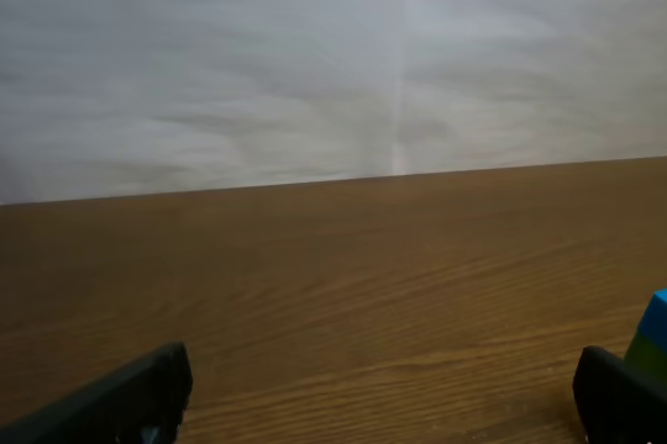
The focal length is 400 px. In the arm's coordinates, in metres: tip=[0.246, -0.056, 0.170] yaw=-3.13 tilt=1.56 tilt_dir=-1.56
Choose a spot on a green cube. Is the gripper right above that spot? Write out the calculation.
Green cube: pixel (661, 361)
Where the gripper would land: below the image
Gap right in the image ~ 0.166 m
Gap up in the image ~ 0.112 m
Image right, in the arm's axes = (cos(yaw), sin(yaw)) = (cos(-3.13), sin(-3.13)) = (-1.000, -0.012)
Image up, in the arm's axes = (-sin(yaw), cos(yaw)) = (0.012, -1.000)
Move = gap right * image right + gap up * image up = 0.166 * (-1.000, -0.012) + 0.112 * (0.012, -1.000) = (-0.165, -0.114) m
Goal = tip + move = (0.246, -0.056) + (-0.165, -0.114) = (0.081, -0.170) m
Length of the move = sqrt((-0.165)**2 + (-0.114)**2) = 0.201 m
Lined up (within 0.02 m)? 0.201 >= 0.02, so no
